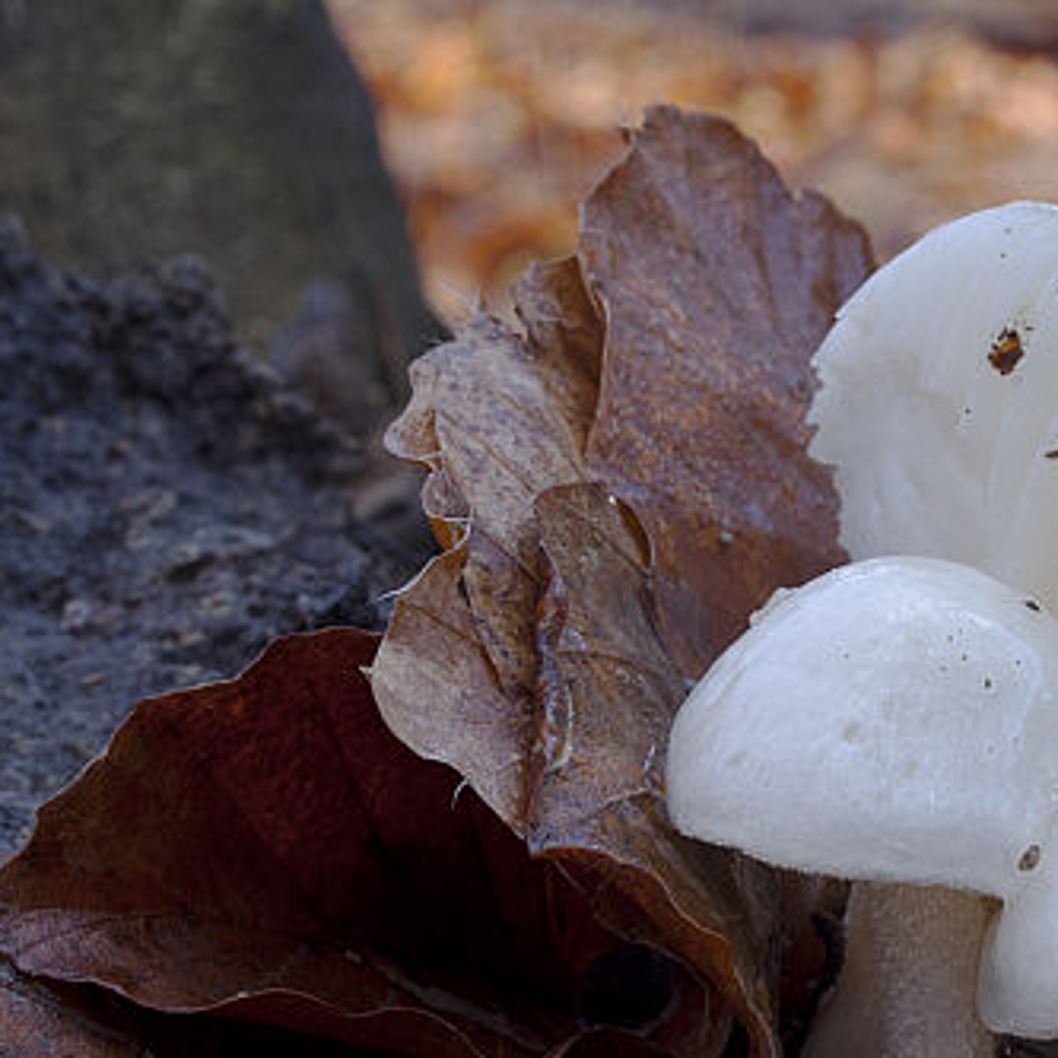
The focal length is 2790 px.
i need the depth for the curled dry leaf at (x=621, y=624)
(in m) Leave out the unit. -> 0.175
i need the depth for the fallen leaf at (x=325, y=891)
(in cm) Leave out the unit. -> 17.8
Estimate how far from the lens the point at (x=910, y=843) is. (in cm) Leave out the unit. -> 15.6
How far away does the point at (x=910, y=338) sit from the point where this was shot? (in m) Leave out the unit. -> 0.178
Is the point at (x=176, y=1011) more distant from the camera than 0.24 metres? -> No
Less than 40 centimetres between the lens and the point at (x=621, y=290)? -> Yes
